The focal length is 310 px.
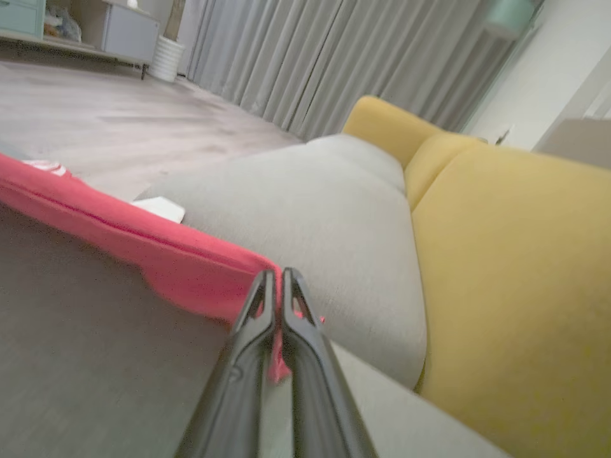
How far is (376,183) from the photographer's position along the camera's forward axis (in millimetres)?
1214

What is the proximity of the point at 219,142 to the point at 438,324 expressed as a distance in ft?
6.197

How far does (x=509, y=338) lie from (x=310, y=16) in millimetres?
3594

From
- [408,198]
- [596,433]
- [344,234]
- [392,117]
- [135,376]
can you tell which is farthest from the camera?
[392,117]

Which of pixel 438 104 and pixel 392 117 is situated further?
pixel 438 104

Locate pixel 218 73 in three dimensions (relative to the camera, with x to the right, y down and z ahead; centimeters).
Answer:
(-98.2, -175.1, 359.1)

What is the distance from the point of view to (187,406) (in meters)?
0.189

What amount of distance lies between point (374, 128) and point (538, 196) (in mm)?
2125

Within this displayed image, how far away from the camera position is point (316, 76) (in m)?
3.374

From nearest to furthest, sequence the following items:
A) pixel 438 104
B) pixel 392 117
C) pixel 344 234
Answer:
pixel 344 234 → pixel 392 117 → pixel 438 104

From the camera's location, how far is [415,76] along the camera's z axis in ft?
10.420

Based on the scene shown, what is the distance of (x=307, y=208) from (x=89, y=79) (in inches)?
88.03

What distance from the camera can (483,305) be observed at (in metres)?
0.485

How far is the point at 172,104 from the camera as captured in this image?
240.0cm

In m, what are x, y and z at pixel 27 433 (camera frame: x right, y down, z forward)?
(-0.142, 0.104, 0.135)

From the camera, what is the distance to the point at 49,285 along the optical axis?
0.216 m

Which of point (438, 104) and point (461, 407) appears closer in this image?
point (461, 407)

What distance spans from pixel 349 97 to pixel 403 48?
0.624 meters

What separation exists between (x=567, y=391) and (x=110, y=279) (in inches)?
19.62

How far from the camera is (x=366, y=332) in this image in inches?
18.11

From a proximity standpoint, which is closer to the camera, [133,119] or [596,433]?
[596,433]

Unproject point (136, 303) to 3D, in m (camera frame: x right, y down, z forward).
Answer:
(-0.139, 0.061, 0.242)

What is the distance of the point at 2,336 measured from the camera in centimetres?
16.8
